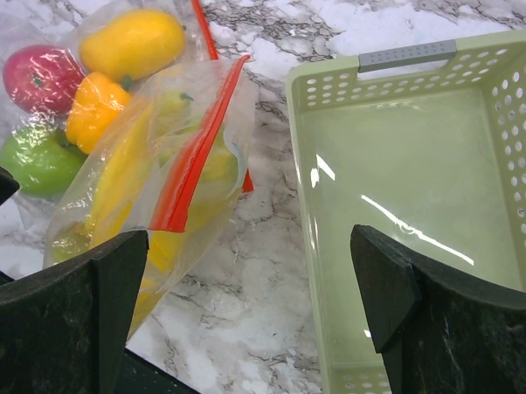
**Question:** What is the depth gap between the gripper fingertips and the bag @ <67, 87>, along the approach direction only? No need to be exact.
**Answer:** 23 cm in the pointing direction.

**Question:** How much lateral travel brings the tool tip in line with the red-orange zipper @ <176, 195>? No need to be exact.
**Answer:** 3 cm left to line up with the red-orange zipper @ <176, 195>.

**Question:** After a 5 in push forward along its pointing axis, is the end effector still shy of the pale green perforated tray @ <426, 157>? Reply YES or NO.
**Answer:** YES

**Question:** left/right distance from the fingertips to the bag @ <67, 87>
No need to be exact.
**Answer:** Roughly 19 cm left for the bag @ <67, 87>.

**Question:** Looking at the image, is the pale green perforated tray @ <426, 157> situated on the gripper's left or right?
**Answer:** Easy: right.

